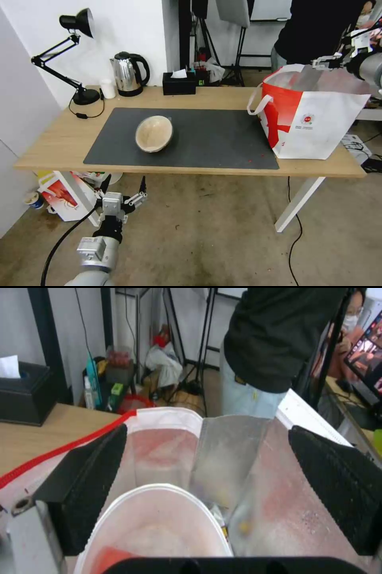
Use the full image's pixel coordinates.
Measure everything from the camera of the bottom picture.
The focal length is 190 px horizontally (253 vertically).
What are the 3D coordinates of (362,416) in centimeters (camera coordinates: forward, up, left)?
(115.8, 6.3, -105.7)

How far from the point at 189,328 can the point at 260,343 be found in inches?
86.23

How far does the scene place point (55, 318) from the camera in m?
0.754

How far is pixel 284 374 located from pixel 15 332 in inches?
37.31

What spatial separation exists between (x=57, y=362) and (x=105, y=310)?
0.497 meters

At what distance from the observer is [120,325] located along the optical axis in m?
1.499

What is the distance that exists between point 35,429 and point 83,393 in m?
0.437

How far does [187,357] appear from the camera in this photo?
2887mm

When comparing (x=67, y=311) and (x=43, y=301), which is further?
(x=67, y=311)

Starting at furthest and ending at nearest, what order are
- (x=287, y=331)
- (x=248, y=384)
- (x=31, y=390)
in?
(x=248, y=384) → (x=287, y=331) → (x=31, y=390)

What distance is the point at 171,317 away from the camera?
229.2 centimetres

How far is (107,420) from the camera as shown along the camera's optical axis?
680mm

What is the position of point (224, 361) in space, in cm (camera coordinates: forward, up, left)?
(83.8, 22.8, -14.7)

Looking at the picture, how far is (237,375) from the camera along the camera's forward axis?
78.6 centimetres

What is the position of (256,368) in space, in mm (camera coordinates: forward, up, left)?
(719, 175, -247)

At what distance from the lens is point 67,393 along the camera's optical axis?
29.48 inches

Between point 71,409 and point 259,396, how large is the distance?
708mm

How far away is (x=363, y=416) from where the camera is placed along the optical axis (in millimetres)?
1154

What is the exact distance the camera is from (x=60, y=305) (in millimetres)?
768

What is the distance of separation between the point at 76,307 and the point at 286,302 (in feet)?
2.884

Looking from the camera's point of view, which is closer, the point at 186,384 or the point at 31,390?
the point at 31,390

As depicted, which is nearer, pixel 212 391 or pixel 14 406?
pixel 14 406

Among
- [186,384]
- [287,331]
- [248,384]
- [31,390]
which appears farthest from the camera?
[186,384]
